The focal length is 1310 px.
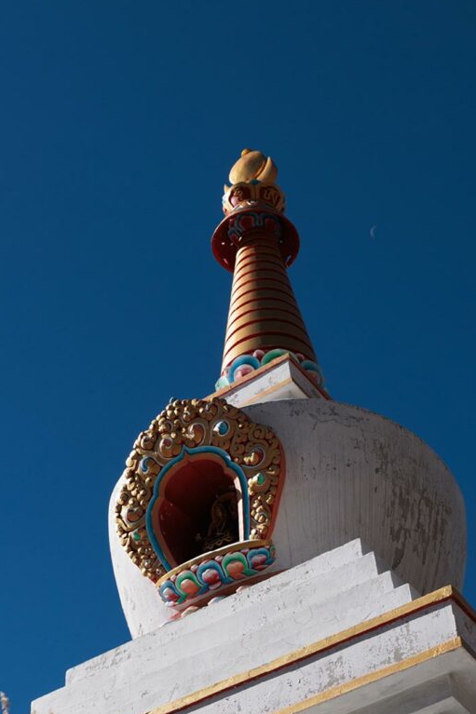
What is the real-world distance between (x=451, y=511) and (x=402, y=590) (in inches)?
119

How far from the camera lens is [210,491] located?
10.5 m

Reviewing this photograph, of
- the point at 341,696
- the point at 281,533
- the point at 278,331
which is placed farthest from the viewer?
the point at 278,331

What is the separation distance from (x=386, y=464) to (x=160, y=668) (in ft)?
8.96

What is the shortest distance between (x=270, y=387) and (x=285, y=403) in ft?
4.34

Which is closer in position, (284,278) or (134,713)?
(134,713)

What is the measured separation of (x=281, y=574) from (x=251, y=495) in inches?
53.9

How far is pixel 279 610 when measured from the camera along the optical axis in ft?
26.8

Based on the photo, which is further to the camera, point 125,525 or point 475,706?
point 125,525

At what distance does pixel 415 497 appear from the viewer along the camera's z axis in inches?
398

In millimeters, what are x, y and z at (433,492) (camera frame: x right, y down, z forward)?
(1542, 1073, 10300)

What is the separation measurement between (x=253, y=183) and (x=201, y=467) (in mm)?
6331

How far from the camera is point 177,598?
381 inches

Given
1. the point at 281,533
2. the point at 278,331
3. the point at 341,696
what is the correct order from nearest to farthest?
the point at 341,696 → the point at 281,533 → the point at 278,331

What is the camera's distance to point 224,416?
1018 centimetres

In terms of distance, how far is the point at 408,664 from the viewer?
671cm

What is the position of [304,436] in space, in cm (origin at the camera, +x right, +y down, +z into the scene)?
(51, 61, 1011)

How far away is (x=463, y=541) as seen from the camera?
418 inches

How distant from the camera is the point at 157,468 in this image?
10.2m

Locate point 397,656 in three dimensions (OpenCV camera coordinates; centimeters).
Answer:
(84, 158, 686)

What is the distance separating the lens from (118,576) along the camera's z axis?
10649 millimetres

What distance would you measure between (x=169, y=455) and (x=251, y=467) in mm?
671

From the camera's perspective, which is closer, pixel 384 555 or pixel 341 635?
pixel 341 635
